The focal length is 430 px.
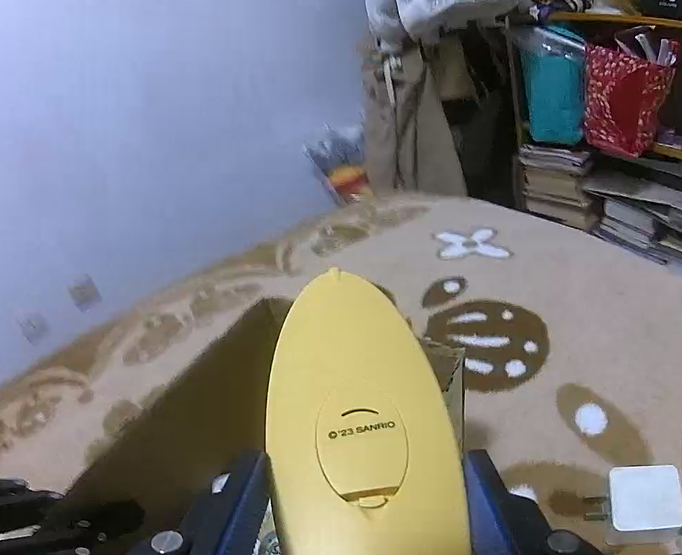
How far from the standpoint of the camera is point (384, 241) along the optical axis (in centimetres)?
56.6

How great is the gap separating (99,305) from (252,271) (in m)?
0.902

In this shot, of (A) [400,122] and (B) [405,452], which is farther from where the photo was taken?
(A) [400,122]

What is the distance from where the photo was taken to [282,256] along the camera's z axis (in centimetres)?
61.8

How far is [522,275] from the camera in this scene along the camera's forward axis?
43.2cm

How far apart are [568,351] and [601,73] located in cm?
79.6

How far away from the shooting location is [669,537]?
6.52 inches

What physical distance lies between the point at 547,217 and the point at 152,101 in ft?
3.960

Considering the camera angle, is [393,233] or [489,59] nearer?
[393,233]

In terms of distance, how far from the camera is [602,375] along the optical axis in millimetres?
293

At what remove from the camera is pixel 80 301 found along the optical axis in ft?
3.894

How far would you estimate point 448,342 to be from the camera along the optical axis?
36.4 centimetres

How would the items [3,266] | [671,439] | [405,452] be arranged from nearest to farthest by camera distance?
[405,452], [671,439], [3,266]

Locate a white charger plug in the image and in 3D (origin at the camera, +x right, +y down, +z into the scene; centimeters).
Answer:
(643, 506), at (17.7, 12.6, 17.9)

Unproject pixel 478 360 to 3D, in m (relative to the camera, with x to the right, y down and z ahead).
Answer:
(0.113, 0.066, 0.339)

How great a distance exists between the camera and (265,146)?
4.452ft

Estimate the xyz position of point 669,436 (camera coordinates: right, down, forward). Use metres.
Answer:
(0.235, 0.104, 0.227)

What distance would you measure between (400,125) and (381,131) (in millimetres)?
64
